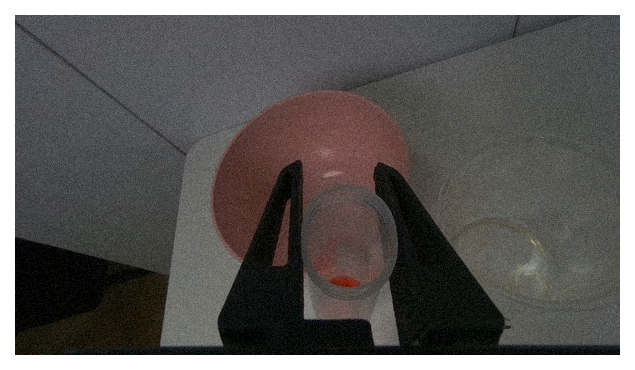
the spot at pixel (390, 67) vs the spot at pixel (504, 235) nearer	The spot at pixel (504, 235)
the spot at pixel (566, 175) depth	14.8 cm
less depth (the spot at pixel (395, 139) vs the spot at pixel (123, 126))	The spot at pixel (395, 139)
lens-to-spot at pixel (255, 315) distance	6.7 cm
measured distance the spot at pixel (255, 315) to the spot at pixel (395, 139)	17.0 cm
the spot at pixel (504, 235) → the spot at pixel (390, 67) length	19.8 cm
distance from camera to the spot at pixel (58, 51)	25.8 cm
